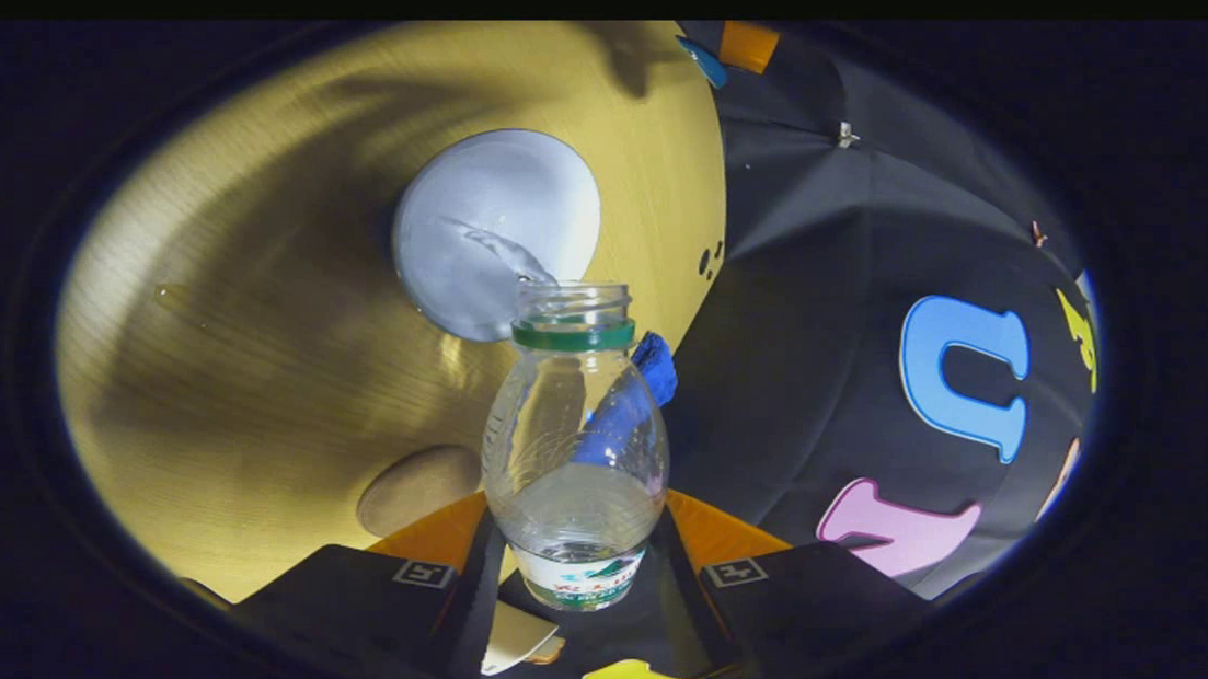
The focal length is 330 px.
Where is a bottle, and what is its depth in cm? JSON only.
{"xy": [572, 439], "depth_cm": 9.1}
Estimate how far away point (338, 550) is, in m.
0.063
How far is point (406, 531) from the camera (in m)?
0.090
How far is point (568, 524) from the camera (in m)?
0.094
